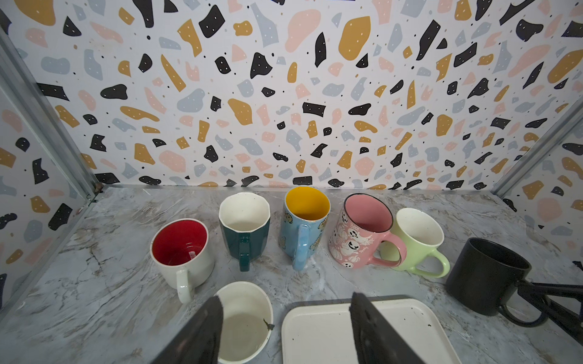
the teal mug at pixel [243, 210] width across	7.3 centimeters
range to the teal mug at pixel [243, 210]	37.3 centimeters
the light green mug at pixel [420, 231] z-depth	40.5 centimeters
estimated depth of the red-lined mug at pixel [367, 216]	40.1 centimeters
